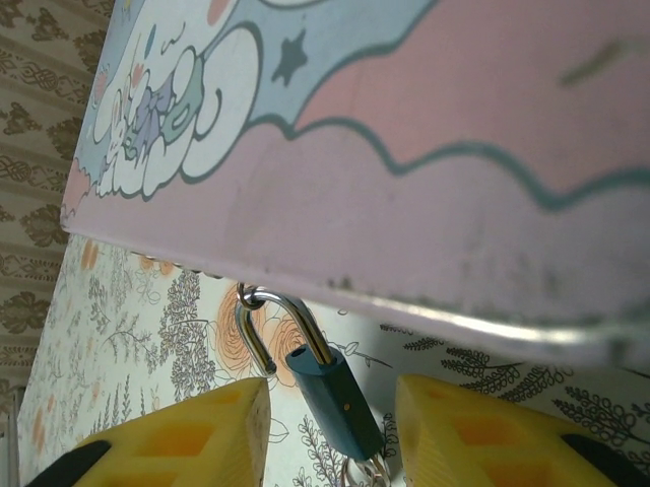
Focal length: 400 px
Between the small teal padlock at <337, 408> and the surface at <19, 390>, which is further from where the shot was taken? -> The surface at <19, 390>.
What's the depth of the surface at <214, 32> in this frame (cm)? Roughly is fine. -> 6cm.
